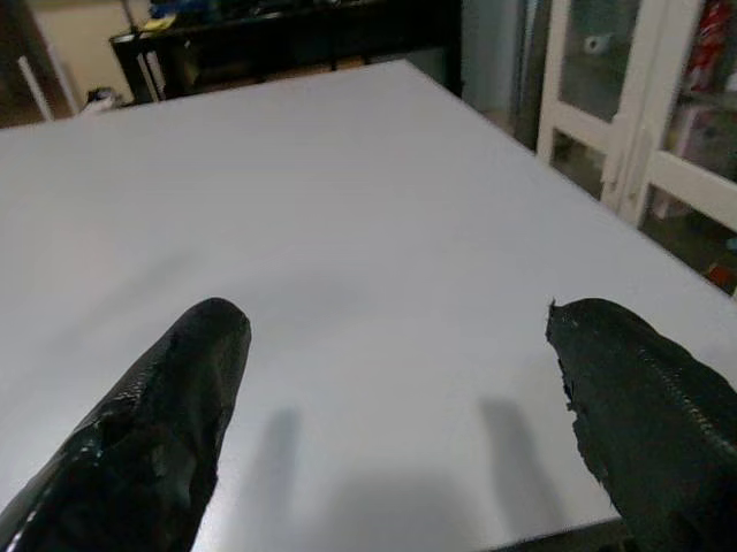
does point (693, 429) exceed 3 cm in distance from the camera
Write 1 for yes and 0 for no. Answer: 1
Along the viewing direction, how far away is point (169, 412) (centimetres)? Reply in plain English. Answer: Roughly 6.7 cm from the viewpoint.
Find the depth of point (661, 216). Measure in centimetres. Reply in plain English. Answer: Estimated at 83.7 cm.
